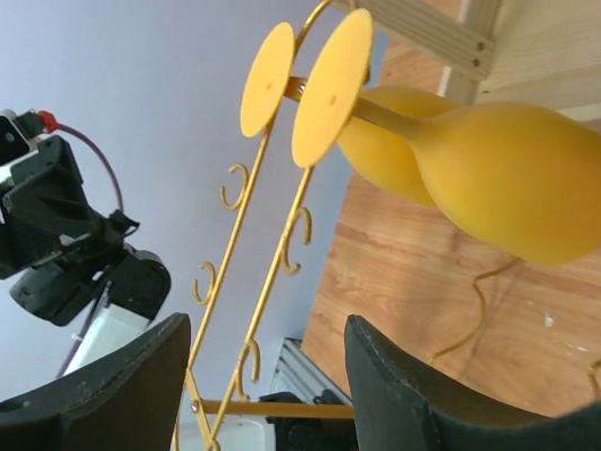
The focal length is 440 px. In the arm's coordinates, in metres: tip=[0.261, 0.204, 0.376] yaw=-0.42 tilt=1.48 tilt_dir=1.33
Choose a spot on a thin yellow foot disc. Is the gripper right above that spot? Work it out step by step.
Thin yellow foot disc: at (267, 81)
Spot straight below the gripper: right of the picture
Gap right in the picture ≈ -0.052 m
Gap up in the picture ≈ 0.195 m
Picture right, in the arm's axes = (cos(yaw), sin(yaw)) = (cos(-0.42), sin(-0.42)) = (0.913, -0.408)
Picture up, in the arm's axes = (-sin(yaw), cos(yaw)) = (0.408, 0.913)
Move = gap right · picture right + gap up · picture up = -0.052 · (0.913, -0.408) + 0.195 · (0.408, 0.913) = (0.032, 0.199) m
Target = tip + move = (0.261, 0.204) + (0.032, 0.199) = (0.293, 0.403) m
Distance to move = √(0.032² + 0.199²) = 0.202 m
Lined up (within 0.02 m)? 0.202 ≥ 0.02, so no
